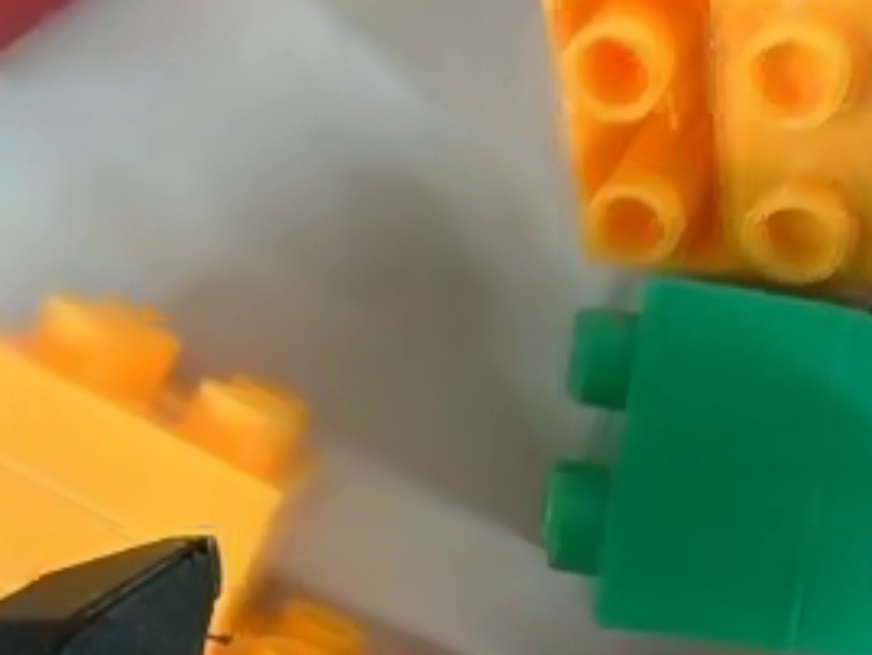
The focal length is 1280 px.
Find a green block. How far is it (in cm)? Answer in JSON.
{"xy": [812, 491], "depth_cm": 11.4}
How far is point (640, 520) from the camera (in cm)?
11.6
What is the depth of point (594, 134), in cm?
11.2
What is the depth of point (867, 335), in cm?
11.2
